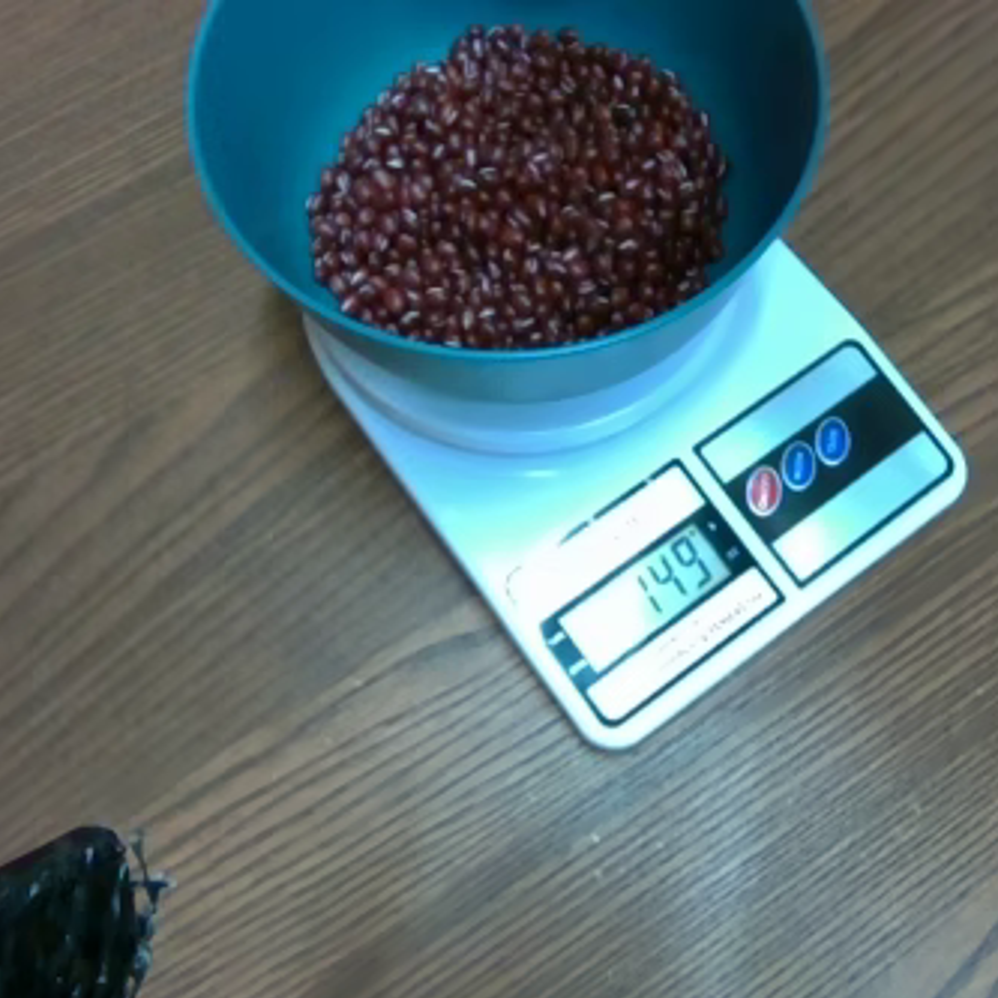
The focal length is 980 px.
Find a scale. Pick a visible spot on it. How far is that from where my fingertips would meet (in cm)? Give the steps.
Where the fingertips would meet: pixel (604, 887), depth ~ 9.5 cm
Scale: pixel (657, 510), depth ~ 30.3 cm
Ahead = object depth - fingertip depth = 30.3 - 9.5 = 20.8 cm
Right of the fingertips ~ 1.5 cm
Down from the fingertips ~ -4.4 cm
Distance = sqrt(ahead**2 + right**2 + down**2) = sqrt(20.8**2 + 1.5**2 + (-4.4)**2) = 21.3 cm
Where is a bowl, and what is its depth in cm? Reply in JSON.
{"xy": [298, 61], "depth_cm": 28.7}
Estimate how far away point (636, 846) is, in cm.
29.1
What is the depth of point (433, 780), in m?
0.295
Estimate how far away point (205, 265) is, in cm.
35.2
